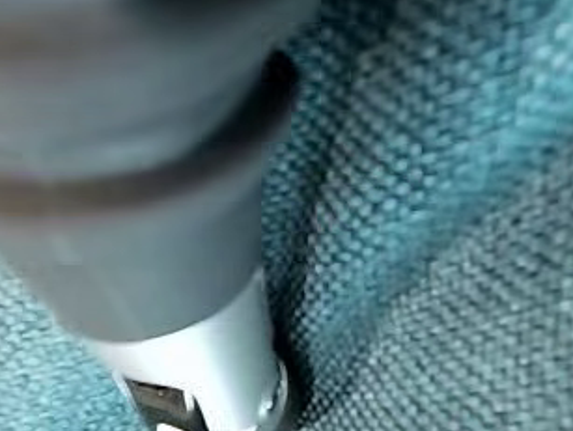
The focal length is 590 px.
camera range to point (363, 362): 8.5 centimeters
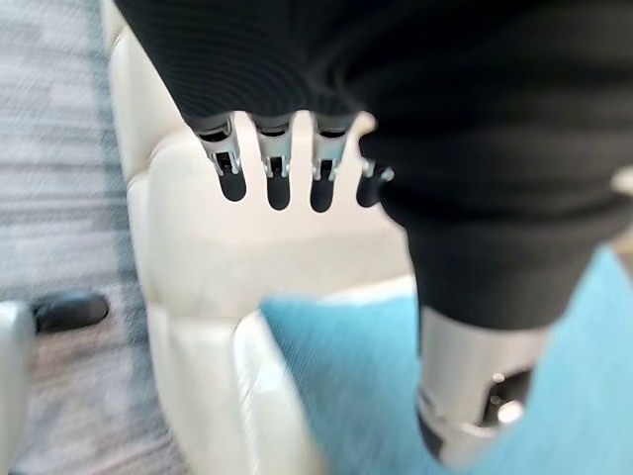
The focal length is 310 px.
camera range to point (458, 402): 6.5 centimeters
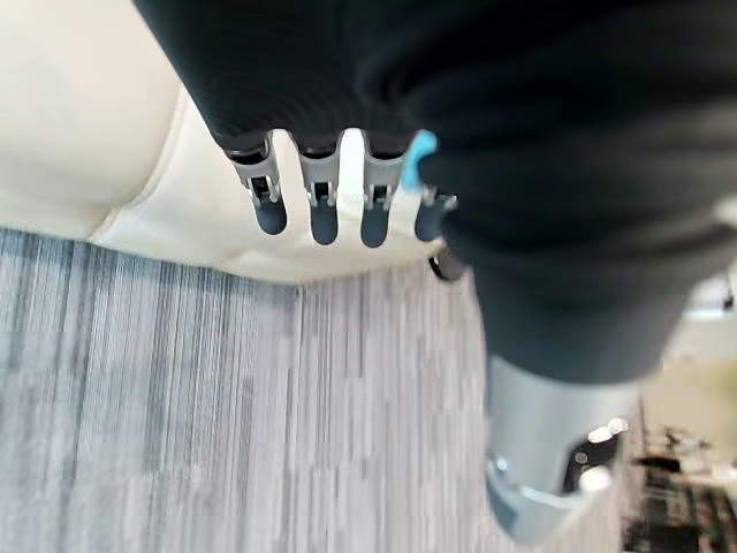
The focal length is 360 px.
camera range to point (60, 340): 54.9 centimeters
